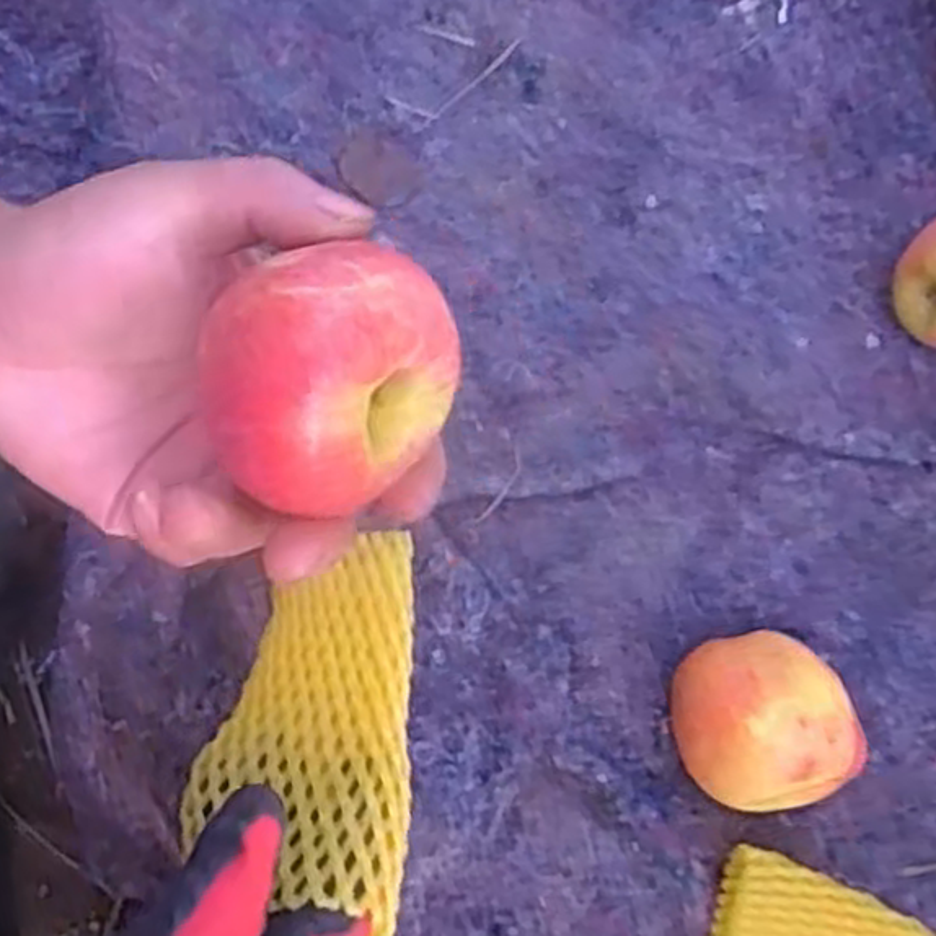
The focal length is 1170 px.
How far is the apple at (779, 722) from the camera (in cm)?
47.7
